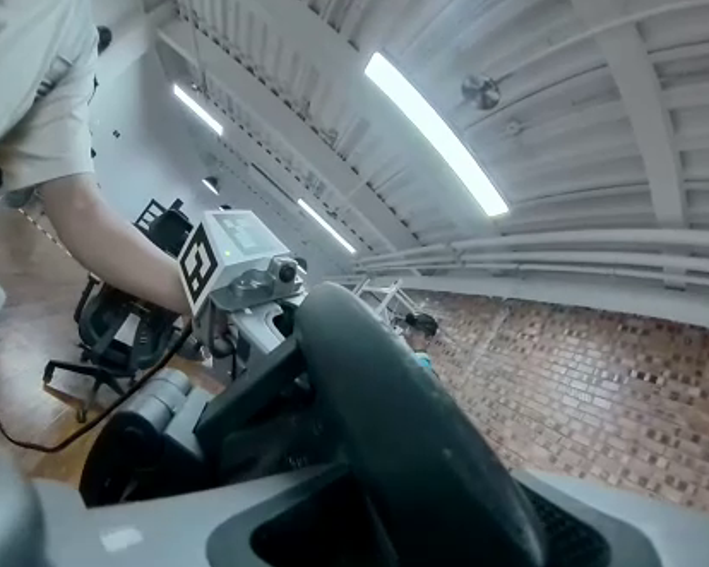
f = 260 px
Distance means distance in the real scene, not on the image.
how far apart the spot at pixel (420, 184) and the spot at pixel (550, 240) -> 1.67m
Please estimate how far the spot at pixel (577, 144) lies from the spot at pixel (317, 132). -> 3.04m
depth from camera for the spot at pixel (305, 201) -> 4.15m
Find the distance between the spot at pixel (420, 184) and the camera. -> 2.81m
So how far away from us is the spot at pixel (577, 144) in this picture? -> 1.20m
